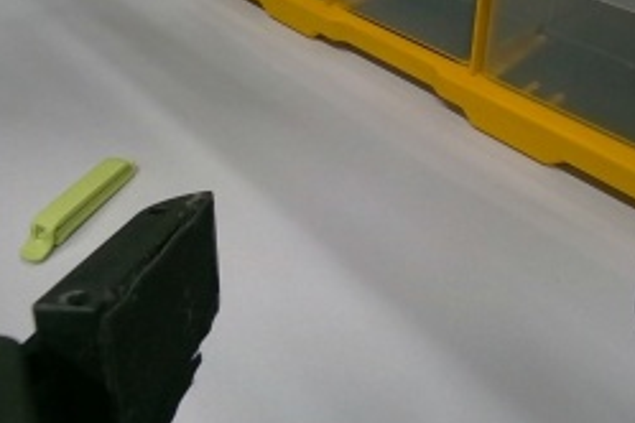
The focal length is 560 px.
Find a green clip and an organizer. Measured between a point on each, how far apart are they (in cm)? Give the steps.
Green clip: pixel (87, 194), depth ≈ 26.3 cm
Organizer: pixel (605, 8), depth ≈ 23.4 cm
Difference across the image ≈ 24.8 cm
Depth difference = 26.3 − 23.4 = 2.9 cm
Straight-line distance = √(difference across the image² + depth difference²) = √(24.8² + 2.9²) = 25.0 cm
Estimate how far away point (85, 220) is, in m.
0.265
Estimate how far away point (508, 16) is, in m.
0.271
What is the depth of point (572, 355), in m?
0.207
